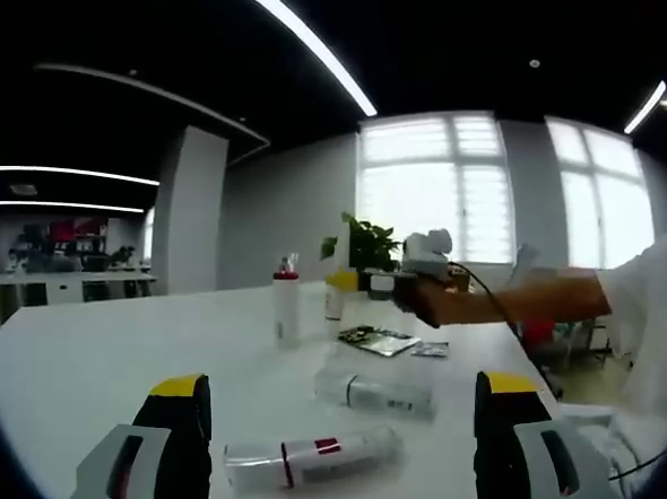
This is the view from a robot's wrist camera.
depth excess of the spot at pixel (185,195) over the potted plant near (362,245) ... 134 cm
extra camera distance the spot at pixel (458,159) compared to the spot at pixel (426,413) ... 199 cm
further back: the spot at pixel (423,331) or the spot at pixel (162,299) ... The spot at pixel (162,299)
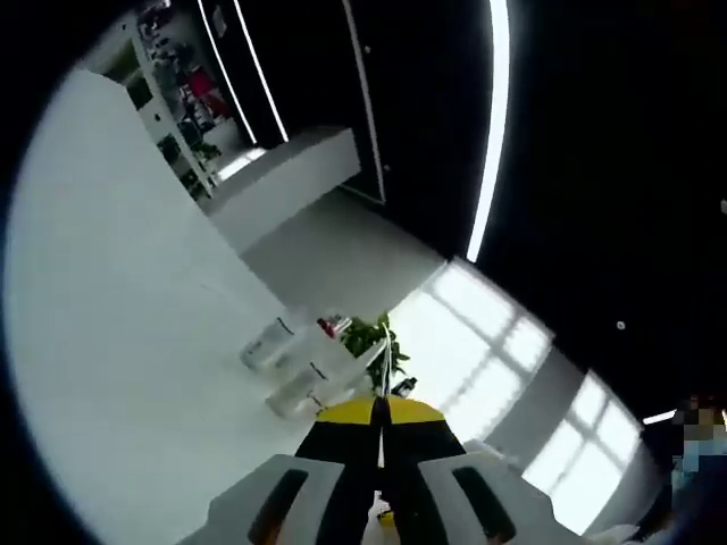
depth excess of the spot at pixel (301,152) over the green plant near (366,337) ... 130 cm
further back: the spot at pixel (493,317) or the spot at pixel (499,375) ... The spot at pixel (493,317)
